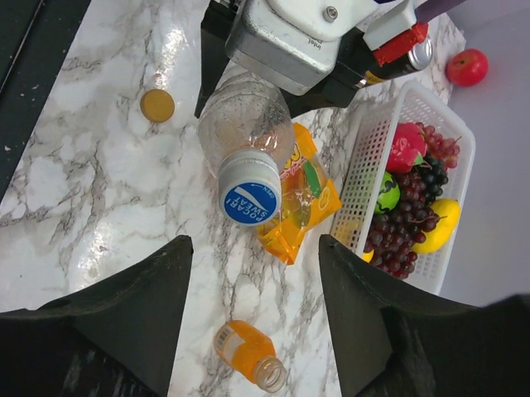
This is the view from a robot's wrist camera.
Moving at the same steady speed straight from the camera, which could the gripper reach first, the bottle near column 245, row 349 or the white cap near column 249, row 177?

The white cap.

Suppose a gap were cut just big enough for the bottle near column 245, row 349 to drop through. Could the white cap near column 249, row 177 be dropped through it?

Yes.

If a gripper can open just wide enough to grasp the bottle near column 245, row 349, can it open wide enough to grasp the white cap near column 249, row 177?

Yes.

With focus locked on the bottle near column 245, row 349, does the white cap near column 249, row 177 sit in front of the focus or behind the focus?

In front of the focus.

